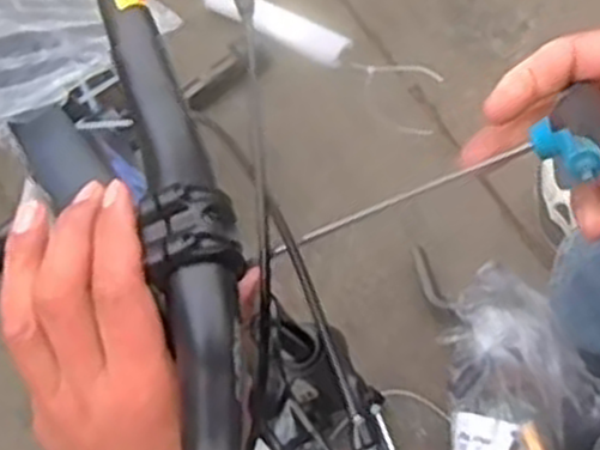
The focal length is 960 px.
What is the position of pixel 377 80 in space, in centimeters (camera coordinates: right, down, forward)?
(9.7, -17.3, 115.2)

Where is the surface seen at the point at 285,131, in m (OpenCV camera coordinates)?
(-0.013, -0.111, 1.153)

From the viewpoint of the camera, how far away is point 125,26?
48.1 cm

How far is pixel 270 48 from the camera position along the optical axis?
3.809 feet

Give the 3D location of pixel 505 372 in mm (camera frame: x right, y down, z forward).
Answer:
(195, 140, 885)

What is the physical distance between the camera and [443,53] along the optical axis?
1.148m

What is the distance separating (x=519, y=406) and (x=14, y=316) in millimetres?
541

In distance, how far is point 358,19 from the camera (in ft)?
3.911

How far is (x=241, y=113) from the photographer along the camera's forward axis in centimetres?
114.7

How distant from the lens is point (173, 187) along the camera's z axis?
17.35 inches

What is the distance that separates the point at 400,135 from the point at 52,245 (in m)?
0.739

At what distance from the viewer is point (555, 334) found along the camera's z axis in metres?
0.876

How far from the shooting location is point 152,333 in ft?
1.417

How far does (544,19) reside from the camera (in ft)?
3.692
